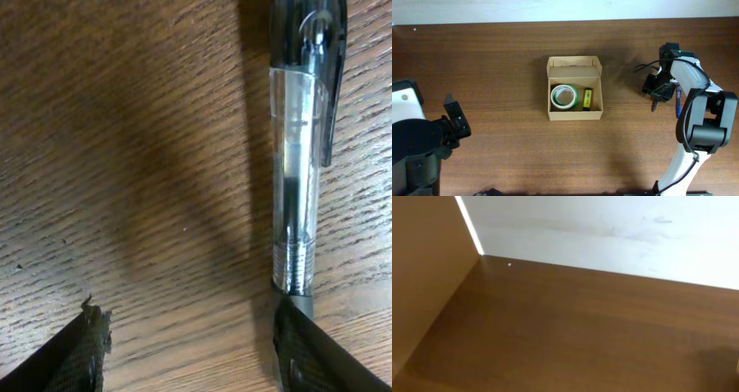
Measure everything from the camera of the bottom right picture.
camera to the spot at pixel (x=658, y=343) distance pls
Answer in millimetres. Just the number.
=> 671
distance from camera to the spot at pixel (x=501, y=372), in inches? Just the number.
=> 26.2
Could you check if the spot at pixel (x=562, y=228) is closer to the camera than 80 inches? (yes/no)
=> Yes
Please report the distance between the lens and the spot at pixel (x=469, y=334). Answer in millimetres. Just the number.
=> 749
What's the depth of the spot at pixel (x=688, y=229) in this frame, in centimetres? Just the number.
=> 68.3
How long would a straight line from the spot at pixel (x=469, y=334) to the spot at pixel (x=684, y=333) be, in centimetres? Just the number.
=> 50.8
